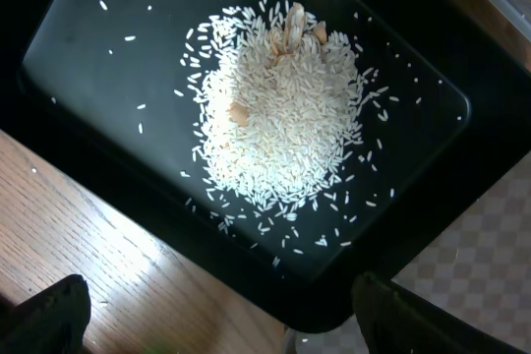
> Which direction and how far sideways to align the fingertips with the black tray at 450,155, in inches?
For the black tray at 450,155: 5.8 in to the right.
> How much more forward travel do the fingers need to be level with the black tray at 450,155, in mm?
116 mm more.
